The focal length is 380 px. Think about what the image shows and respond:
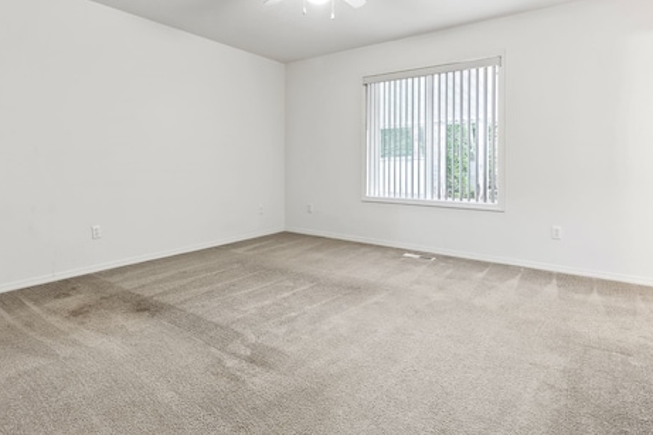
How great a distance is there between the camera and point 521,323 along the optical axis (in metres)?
2.80

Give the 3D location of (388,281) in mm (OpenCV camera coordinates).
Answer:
(570, 585, 3683)

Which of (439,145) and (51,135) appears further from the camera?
(439,145)

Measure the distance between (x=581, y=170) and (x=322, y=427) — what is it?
3620 mm

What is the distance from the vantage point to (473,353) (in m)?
2.36

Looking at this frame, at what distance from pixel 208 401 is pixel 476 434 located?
1.17 m

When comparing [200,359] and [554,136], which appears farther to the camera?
[554,136]

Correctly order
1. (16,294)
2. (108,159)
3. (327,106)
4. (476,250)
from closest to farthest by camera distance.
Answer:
(16,294) → (108,159) → (476,250) → (327,106)

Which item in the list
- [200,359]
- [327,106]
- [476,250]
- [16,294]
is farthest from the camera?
[327,106]

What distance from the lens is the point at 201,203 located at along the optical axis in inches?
191

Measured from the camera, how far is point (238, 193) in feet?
17.6

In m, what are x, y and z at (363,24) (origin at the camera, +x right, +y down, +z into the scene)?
(0.41, -2.24, 4.25)

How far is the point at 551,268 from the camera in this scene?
4114mm

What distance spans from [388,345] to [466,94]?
3.24 metres

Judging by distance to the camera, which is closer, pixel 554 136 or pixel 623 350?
pixel 623 350

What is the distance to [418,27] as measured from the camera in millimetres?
4371

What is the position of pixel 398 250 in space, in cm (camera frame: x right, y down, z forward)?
(90, 39, 494)

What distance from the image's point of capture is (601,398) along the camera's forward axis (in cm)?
196

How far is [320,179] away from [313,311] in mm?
3089

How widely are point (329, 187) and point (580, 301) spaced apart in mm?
3316

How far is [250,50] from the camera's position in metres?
5.17

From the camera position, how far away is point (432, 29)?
443 cm

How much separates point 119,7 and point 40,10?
0.74 meters
